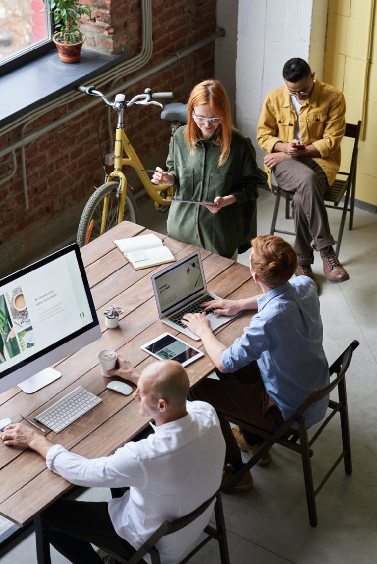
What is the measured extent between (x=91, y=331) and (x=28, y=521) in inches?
35.2

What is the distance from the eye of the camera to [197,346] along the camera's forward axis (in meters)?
3.51

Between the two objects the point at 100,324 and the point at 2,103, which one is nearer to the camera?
the point at 100,324

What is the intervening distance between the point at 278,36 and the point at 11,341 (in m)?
3.76

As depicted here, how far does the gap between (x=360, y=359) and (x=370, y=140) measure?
6.55 feet

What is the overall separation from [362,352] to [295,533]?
1444 millimetres

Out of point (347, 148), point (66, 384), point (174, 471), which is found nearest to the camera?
point (174, 471)

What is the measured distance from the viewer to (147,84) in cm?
610

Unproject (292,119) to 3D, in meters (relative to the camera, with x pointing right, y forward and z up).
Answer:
(0.71, 5.33, 1.11)

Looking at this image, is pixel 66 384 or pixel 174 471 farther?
pixel 66 384

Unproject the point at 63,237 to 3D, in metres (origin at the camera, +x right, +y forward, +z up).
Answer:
(-0.93, 5.78, 0.33)

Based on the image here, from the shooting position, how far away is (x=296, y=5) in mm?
5660

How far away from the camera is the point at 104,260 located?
406 centimetres

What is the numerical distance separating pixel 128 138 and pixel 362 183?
1865 millimetres

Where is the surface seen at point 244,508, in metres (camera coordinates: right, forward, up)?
(0.27, 3.74, -1.09)

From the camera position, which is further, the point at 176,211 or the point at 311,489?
the point at 176,211

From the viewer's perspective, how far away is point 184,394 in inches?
105

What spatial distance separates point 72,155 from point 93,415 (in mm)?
2907

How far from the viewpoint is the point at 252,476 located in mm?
3932

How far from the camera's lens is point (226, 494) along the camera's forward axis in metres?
3.81

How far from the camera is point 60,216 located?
5715mm

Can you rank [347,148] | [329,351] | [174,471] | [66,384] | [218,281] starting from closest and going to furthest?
[174,471]
[66,384]
[218,281]
[329,351]
[347,148]

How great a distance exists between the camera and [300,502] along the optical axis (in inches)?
149
